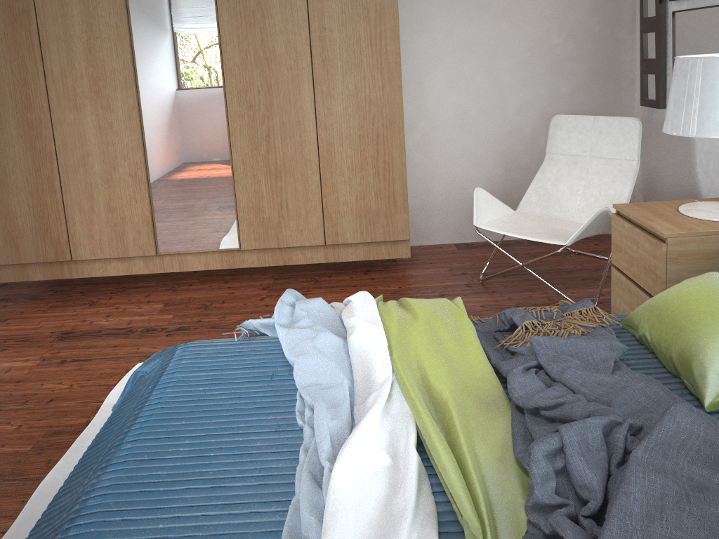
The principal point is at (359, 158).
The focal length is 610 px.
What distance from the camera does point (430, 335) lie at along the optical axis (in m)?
1.73

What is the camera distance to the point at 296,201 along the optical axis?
3.13 m

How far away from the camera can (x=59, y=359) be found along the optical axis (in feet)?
8.45

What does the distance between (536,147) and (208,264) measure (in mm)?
2016

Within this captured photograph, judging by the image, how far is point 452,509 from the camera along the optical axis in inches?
46.8

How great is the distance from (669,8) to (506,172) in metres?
1.25

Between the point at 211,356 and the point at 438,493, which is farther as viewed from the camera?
the point at 211,356

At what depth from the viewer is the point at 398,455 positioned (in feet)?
4.26

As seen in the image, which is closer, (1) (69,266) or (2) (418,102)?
(1) (69,266)

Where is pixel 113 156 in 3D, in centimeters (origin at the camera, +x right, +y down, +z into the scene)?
(-124, -1, 309)

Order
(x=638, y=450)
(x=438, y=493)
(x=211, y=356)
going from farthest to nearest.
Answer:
(x=211, y=356)
(x=438, y=493)
(x=638, y=450)

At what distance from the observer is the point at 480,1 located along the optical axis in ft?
11.7

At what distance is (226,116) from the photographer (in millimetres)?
3071

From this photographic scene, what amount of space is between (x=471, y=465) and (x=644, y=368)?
72 centimetres

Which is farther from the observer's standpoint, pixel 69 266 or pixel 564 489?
pixel 69 266

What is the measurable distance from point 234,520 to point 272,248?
2.04 meters

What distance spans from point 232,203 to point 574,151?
71.2 inches

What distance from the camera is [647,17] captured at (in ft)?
10.9

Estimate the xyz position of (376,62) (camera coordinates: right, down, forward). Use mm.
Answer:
(81, -475, 3021)

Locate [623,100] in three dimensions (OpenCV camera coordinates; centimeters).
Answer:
(157, -34, 366)

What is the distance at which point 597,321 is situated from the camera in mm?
1784

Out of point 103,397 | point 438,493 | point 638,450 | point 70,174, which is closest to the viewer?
point 638,450

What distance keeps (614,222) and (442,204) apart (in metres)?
1.36
